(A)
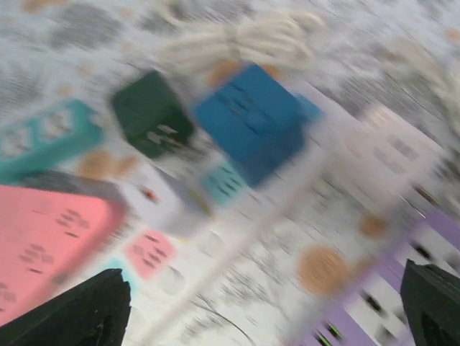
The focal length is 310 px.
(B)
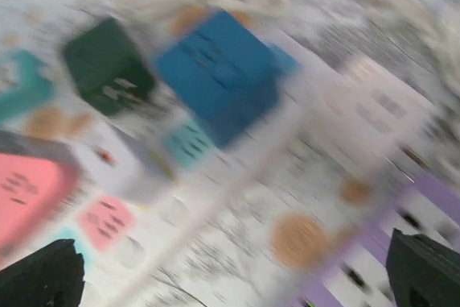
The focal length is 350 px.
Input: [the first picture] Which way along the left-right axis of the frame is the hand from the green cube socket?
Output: right
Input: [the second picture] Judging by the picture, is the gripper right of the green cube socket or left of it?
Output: right
